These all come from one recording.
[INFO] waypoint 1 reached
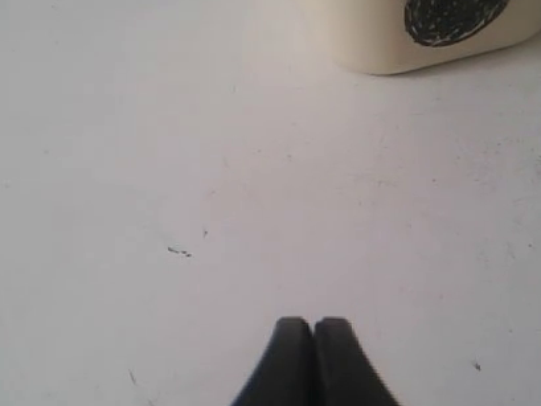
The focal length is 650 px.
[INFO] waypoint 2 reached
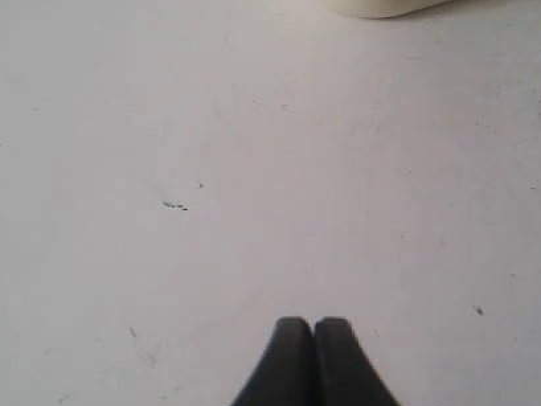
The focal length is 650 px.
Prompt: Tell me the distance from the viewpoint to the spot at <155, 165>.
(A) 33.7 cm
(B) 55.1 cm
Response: A

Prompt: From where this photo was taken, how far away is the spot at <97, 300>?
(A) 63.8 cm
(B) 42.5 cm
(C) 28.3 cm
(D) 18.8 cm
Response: C

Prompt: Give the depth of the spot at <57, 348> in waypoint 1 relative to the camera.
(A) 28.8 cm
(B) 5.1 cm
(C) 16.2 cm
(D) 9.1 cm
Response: A

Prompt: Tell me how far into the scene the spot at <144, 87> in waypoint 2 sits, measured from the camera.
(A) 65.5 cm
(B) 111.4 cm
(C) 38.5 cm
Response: C

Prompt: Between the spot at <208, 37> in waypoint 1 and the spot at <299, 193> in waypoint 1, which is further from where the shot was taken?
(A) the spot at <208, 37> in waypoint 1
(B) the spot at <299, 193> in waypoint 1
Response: A

